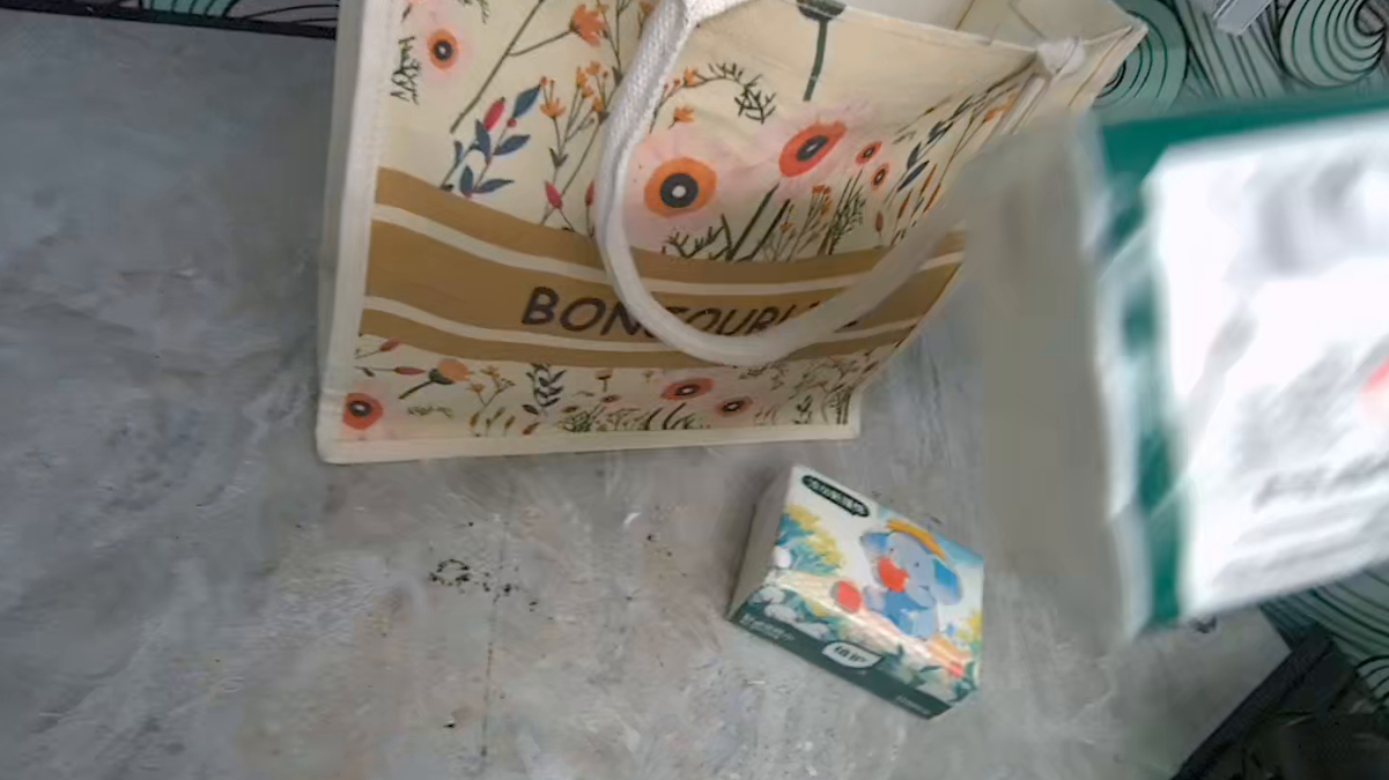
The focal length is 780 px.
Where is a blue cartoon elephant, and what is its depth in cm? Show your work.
Location: (918, 582)
Endpoints: (861, 546), (947, 603)
Size in pixels = √((947 − 861)² + (603 − 546)²) = 103 px
Real size ≈ 6.1 cm
Depth = focal length × real size ÷ size in pixels = 780 × 6.1 ÷ 103 = 46.2 cm
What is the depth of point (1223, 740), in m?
0.584
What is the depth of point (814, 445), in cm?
57.0
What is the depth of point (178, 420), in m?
0.395
